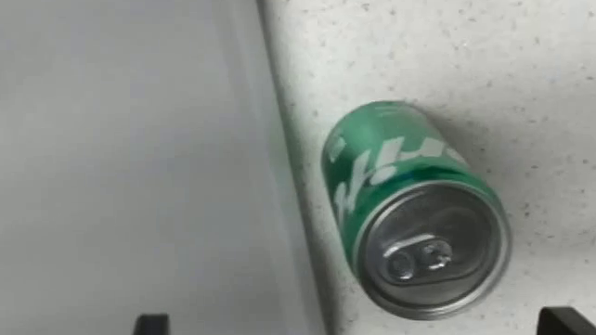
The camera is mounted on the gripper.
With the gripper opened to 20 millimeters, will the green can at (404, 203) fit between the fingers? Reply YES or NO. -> NO
